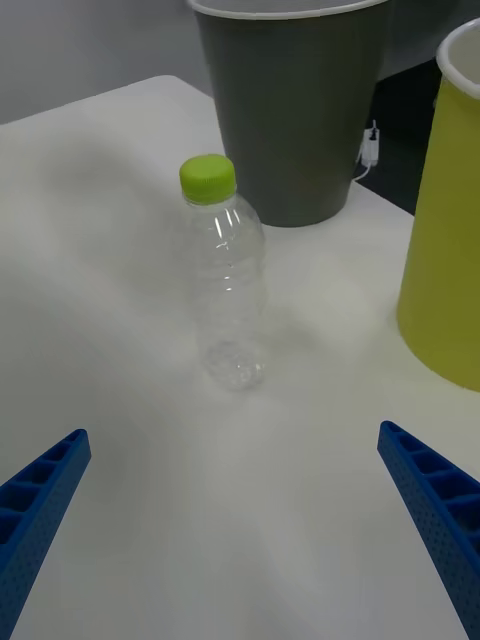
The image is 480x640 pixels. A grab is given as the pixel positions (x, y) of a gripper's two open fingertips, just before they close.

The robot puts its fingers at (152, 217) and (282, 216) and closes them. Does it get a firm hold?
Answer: Yes

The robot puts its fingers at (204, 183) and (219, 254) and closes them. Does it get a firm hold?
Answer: Yes

